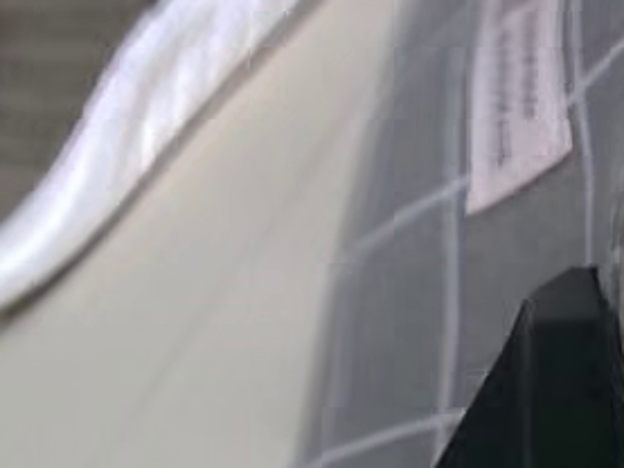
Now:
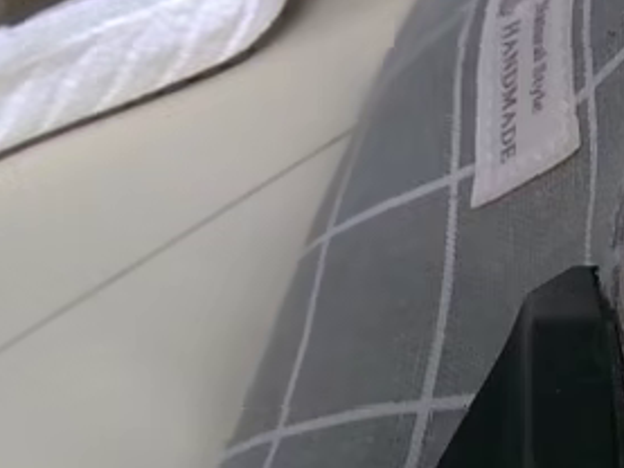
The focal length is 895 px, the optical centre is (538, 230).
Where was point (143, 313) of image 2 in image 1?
[367, 129]
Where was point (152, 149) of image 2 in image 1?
[304, 54]
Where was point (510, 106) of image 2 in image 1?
moved
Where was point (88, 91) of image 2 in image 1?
[231, 44]
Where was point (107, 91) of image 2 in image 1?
[244, 39]
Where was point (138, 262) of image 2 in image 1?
[341, 109]
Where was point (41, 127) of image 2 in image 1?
[207, 90]
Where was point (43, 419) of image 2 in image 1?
[333, 219]
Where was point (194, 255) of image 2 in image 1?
[383, 79]
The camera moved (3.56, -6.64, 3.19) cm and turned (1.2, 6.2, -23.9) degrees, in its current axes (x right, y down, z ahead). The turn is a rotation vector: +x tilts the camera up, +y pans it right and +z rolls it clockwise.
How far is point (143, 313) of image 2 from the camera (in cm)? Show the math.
Match in image 1: (367, 129)
Lens distortion: small
Corrected for the turn = (367, 129) rotated by (-1.2, -6.2, 23.9) degrees = (321, 63)
Parallax in y = 63 - 313 = -250 px
Pixels from centre = 63 - 230 = -167 px
Depth = (focal length * move down - pixels from centre * move ahead) / parallax = (895 * (-6.64) - (-167) * 3.19) / (-250) = (-5942.8 - (-532.73)) / (-250) = -5410.07 / (-250) = 21.6 cm
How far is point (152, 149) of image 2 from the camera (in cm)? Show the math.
Match in image 1: (304, 54)
Lens distortion: small
Corrected for the turn = (304, 54) rotated by (-1.2, -6.2, 23.9) degrees = (293, -34)
Parallax in y = -34 - 149 = -183 px
Pixels from centre = -34 - 230 = -264 px
Depth = (focal length * move down - pixels from centre * move ahead) / parallax = (895 * (-6.64) - (-264) * 3.19) / (-183) = (-5942.8 - (-842.16)) / (-183) = -5100.64 / (-183) = 27.9 cm
